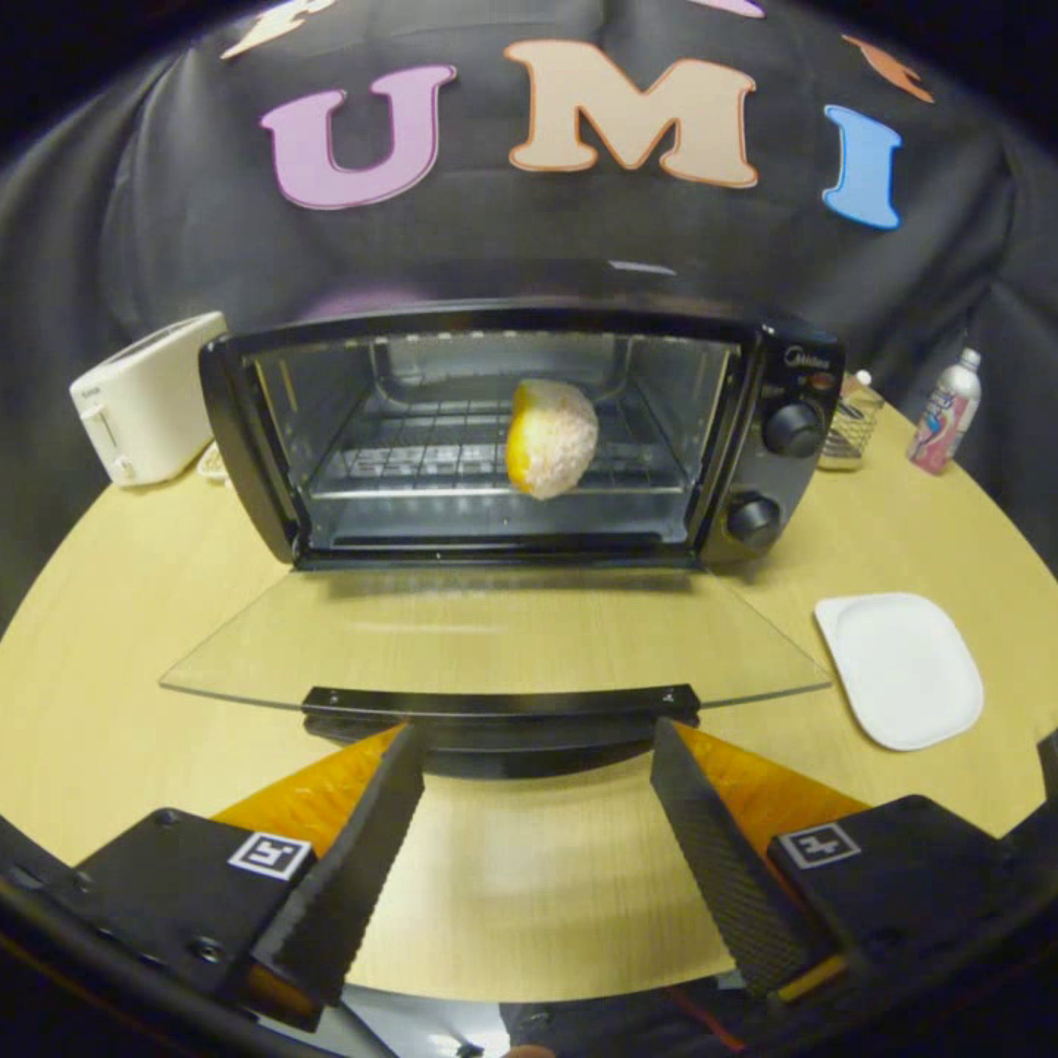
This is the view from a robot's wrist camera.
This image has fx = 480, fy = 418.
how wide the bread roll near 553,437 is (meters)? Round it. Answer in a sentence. Measured across, the bread roll near 553,437 comes to 0.05 meters.
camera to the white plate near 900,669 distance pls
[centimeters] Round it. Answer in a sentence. The white plate near 900,669 is at a depth of 26 centimeters.
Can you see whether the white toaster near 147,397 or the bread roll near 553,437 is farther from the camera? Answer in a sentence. In terms of distance to the camera, between the white toaster near 147,397 and the bread roll near 553,437 the larger belongs to the white toaster.
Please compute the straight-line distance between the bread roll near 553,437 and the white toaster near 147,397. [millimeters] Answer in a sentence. The Euclidean distance from the bread roll near 553,437 to the white toaster near 147,397 measures 433 millimeters.
